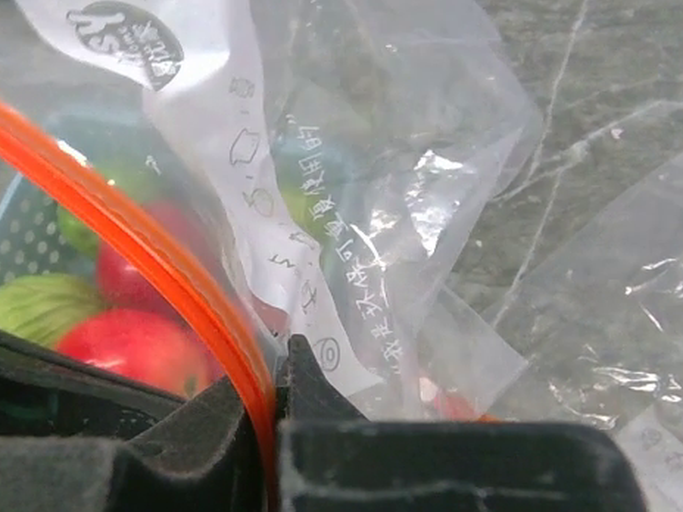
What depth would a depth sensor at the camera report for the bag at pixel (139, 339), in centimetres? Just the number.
26.4
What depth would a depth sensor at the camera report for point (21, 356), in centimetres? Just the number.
13.5
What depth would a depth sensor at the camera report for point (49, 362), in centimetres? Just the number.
14.4
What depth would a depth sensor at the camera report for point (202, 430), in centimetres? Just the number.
8.2
